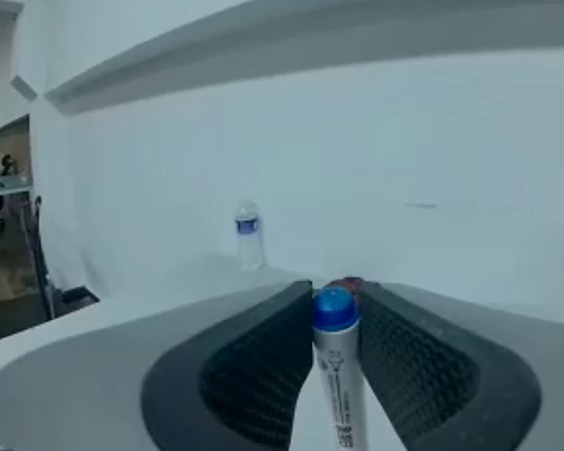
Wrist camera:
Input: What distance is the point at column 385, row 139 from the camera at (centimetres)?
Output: Its depth is about 57.9 centimetres.
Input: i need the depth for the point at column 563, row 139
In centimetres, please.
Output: Roughly 38.2 centimetres.
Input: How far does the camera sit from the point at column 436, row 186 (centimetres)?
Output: Around 55.2 centimetres.
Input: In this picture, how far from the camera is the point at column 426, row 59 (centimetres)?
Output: It's 47.4 centimetres away.
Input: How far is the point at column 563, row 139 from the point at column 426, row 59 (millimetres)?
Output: Somewhere around 313 millimetres.
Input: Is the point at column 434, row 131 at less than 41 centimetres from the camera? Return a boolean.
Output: false
